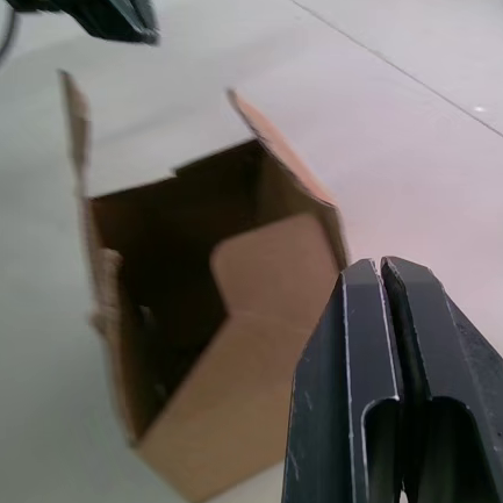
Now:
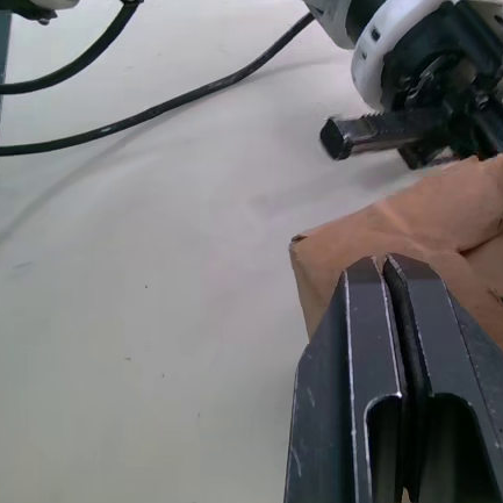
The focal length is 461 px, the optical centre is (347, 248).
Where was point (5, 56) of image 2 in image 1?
out of view
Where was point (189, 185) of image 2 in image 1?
[3, 237]
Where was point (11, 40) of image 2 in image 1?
out of view
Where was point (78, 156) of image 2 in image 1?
out of view
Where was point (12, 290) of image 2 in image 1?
out of view
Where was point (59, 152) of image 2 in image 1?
out of view
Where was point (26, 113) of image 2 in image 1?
out of view
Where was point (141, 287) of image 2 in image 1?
out of view
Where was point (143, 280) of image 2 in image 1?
out of view
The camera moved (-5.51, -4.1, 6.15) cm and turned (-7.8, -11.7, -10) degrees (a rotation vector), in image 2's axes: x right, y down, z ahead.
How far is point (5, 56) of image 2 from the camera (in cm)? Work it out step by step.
Same point in image 1: out of view, so can't triangulate
Depth by eye ≈ 30.4 cm
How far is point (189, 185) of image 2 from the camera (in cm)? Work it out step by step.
Same point in image 1: (3, 237)
Lens distortion: small
With the camera's turn undone = (3, 237) rotated by (7.8, 11.7, 10) degrees = (138, 132)
Parallax in y = 132 − 185 = -53 px
Pixels from centre = 132 − 248 = -116 px
Depth = (focal length × move down − pixels from centre × move ahead) / parallax = (461 × (-4.1) − (-116) × 6.15) / (-53) = (-1890.1 − (-713.4)) / (-53) = -1176.7 / (-53) = 22.2 cm
